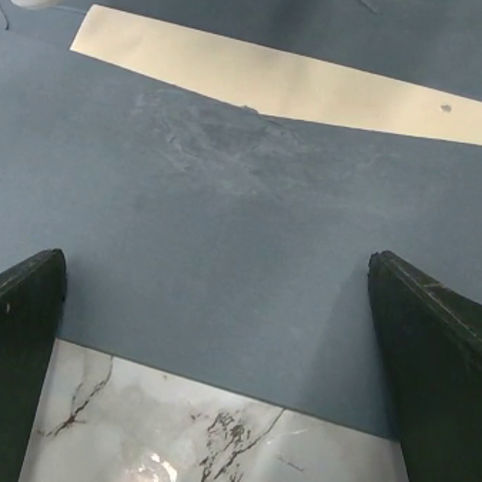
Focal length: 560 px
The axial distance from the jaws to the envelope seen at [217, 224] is 1.4 centimetres.
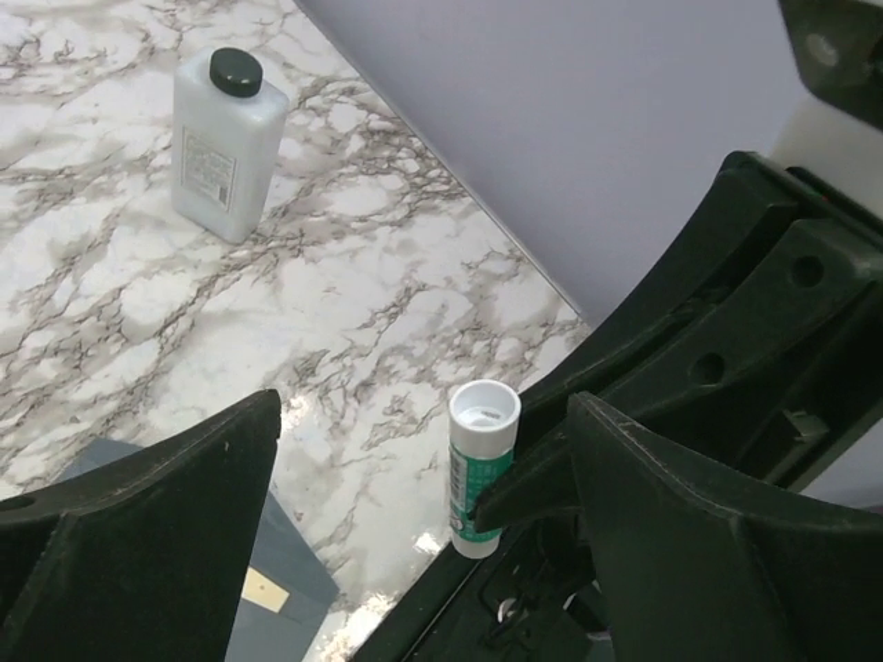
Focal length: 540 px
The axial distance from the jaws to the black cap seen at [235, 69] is 31.0 centimetres.
